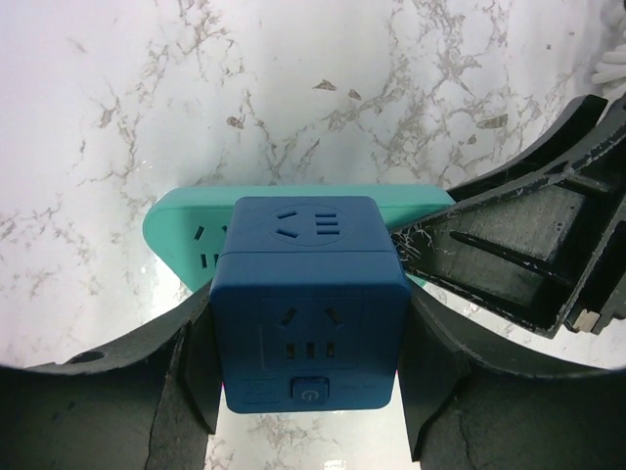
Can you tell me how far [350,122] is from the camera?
0.825 ft

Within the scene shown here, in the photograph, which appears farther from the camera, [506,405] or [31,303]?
[31,303]

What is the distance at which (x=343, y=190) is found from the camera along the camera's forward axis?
183mm

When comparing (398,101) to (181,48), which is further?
(398,101)

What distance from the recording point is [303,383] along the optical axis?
124 mm

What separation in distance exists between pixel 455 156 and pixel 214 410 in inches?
9.00

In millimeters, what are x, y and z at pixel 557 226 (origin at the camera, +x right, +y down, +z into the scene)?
(97, -4, 155)

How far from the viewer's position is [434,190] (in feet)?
0.61

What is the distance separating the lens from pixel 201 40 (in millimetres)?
226

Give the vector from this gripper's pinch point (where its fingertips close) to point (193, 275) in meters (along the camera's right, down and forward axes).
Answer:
(-0.060, 0.001, 0.038)

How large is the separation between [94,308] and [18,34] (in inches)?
6.15

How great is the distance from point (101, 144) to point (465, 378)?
22.6 cm

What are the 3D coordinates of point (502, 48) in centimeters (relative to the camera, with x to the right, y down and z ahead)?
(13.1, -13.4, 27.1)

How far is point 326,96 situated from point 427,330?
18.7 cm

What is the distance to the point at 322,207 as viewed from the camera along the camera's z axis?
0.488 ft

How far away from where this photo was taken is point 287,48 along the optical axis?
237 mm

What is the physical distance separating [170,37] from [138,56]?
22mm

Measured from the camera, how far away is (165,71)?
0.22 metres

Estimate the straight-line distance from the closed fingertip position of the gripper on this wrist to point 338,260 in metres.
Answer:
0.04

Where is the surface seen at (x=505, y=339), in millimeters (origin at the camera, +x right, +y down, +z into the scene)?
(43, 23, 87)

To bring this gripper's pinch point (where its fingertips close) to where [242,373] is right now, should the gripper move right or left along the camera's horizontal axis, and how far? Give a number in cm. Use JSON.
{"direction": "left", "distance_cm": 2.3}

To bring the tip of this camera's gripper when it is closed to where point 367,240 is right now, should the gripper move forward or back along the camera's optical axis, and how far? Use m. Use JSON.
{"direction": "back", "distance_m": 0.021}

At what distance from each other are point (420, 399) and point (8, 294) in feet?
0.76

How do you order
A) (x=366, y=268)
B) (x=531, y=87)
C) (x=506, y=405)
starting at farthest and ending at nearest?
(x=531, y=87), (x=366, y=268), (x=506, y=405)

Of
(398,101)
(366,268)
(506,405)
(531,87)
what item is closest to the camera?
(506,405)

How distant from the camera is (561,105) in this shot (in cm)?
28.7

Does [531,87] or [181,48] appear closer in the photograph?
[181,48]
